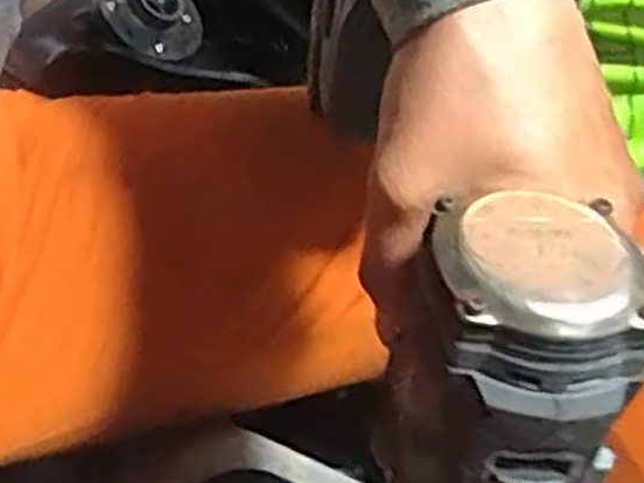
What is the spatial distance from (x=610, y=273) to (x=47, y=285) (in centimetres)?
29.5

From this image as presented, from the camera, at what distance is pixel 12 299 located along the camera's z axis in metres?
0.434

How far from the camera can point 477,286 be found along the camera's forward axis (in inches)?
8.87

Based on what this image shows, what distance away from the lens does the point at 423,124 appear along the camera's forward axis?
0.877ft

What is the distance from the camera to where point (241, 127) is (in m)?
0.499

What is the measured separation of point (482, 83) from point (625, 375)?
0.276 ft

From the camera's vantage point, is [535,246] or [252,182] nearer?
[535,246]

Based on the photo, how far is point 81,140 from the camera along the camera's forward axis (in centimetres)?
46.9

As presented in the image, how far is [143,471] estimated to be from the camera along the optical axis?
528 millimetres

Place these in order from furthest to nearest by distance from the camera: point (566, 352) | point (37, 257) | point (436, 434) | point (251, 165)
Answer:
1. point (251, 165)
2. point (37, 257)
3. point (436, 434)
4. point (566, 352)

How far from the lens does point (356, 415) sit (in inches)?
28.24

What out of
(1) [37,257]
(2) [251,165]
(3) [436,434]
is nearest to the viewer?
(3) [436,434]

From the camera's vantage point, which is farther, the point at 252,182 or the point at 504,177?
the point at 252,182

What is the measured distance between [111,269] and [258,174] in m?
0.098

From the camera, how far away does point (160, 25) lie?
68.9cm

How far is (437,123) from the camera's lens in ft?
0.873

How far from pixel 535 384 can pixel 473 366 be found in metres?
0.014

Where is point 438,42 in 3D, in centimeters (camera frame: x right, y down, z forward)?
(3.2, -5.8, 26.5)

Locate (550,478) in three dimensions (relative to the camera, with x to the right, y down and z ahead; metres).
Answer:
(0.054, 0.058, 0.247)

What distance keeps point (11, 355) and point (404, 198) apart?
25.1cm

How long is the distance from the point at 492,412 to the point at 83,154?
0.298 m

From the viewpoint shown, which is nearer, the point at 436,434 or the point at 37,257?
the point at 436,434

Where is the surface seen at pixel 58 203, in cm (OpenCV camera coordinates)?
(-13.7, -1.9, 44.8)
